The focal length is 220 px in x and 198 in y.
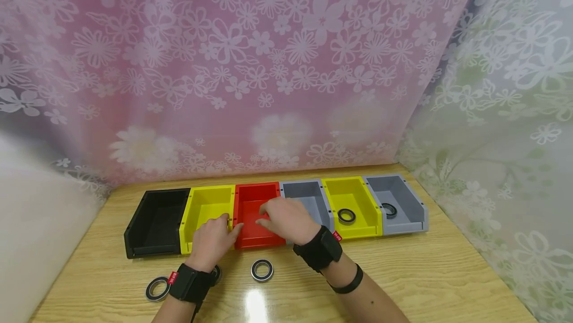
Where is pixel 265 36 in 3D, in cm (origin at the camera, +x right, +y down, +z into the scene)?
(-3.5, -27.3, 42.6)

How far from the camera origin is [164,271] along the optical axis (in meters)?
0.500

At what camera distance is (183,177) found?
0.722 meters

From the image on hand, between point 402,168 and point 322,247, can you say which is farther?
point 402,168

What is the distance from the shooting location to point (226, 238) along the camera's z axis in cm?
44.2

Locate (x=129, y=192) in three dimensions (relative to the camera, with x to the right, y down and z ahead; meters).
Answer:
(-0.506, 0.113, 0.711)

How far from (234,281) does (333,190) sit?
413mm

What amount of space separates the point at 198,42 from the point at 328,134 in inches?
15.80

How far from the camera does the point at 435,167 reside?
0.654 meters

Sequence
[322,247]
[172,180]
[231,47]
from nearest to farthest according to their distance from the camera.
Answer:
1. [322,247]
2. [231,47]
3. [172,180]

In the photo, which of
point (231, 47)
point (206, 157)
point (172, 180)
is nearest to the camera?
point (231, 47)

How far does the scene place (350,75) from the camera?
495 millimetres

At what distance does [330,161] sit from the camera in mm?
704

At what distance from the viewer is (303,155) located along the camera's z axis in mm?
676

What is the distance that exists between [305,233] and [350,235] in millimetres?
234

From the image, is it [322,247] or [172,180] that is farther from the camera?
[172,180]

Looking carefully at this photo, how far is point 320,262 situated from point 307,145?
37.6 centimetres

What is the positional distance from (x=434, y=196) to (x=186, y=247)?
0.720 m

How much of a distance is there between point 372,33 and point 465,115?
0.293m

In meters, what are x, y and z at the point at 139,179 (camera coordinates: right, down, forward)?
(-0.474, 0.065, 0.715)

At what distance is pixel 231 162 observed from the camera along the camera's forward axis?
26.34 inches

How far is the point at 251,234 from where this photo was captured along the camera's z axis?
0.582 m

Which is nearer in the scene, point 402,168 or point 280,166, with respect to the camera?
point 280,166
